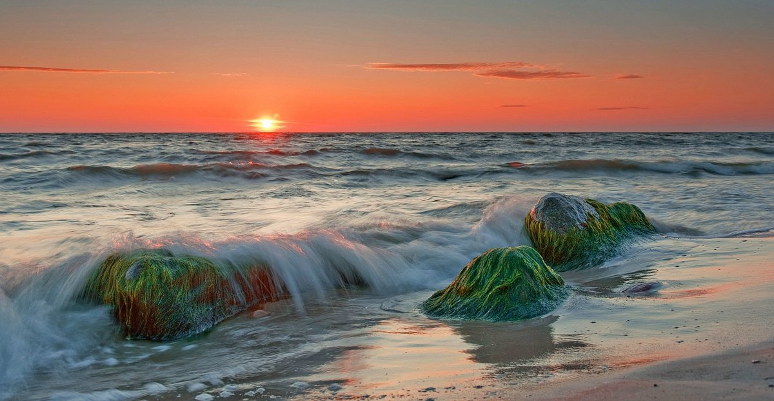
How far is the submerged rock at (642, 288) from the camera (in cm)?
454.3
